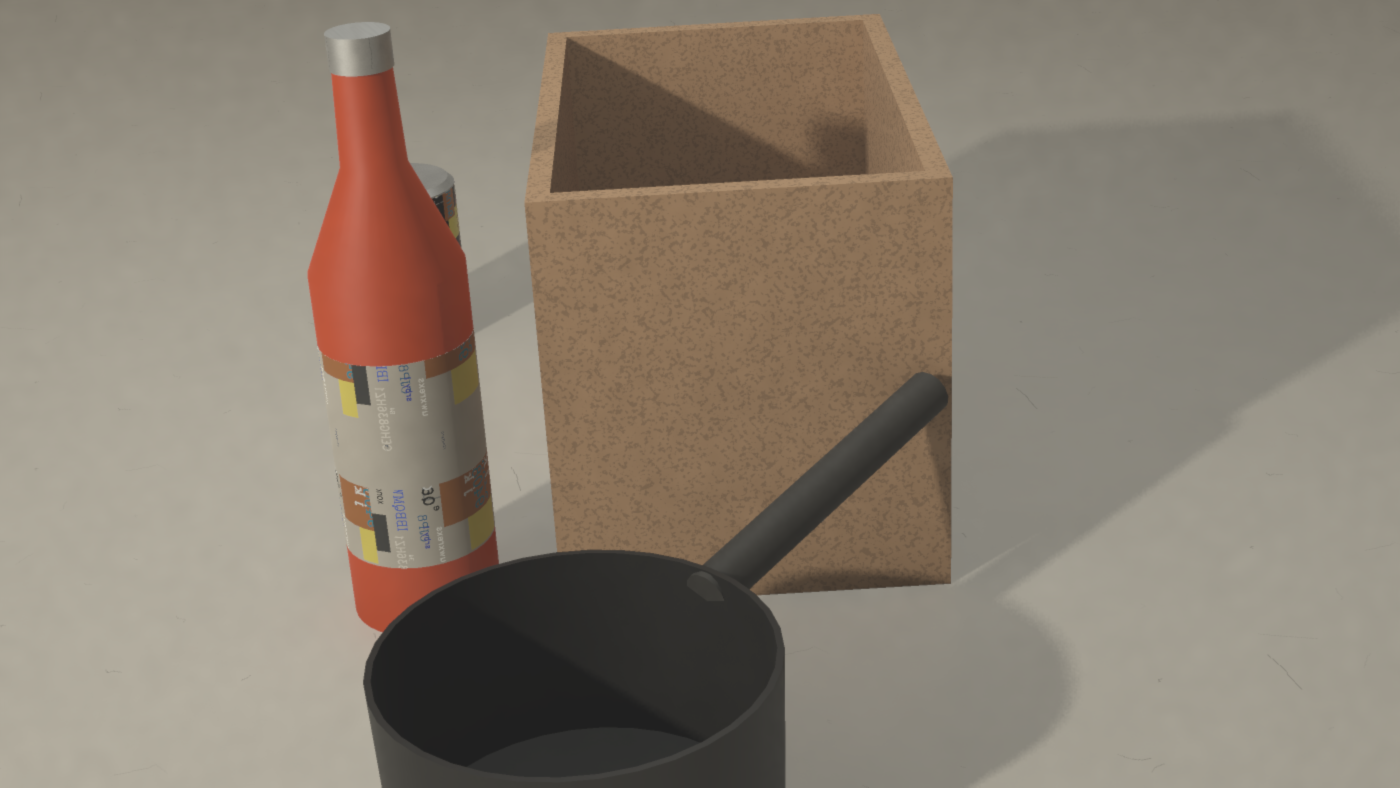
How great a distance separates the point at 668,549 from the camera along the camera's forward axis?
100.6 centimetres

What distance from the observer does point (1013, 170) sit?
1587 millimetres

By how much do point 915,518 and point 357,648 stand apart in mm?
288

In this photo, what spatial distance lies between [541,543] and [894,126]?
0.294 meters

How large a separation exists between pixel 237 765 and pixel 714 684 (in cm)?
22.4

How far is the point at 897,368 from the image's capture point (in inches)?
38.06

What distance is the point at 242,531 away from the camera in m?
1.109

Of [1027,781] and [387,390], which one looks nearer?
[1027,781]

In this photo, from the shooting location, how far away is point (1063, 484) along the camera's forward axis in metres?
1.110

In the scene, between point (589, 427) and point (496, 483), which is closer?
point (589, 427)

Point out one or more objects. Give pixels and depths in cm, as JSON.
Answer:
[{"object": "pot", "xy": [614, 653], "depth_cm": 89.6}]

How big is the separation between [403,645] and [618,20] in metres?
1.329

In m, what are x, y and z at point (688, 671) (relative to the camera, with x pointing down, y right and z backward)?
(0.124, -0.005, -0.886)

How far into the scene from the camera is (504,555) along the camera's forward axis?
42.11 inches

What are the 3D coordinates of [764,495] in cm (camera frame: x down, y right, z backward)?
(5.1, 3.2, -99.4)

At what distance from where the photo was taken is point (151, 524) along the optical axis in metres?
1.122

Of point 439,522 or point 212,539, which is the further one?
point 212,539

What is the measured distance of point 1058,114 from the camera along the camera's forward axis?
171.1 centimetres
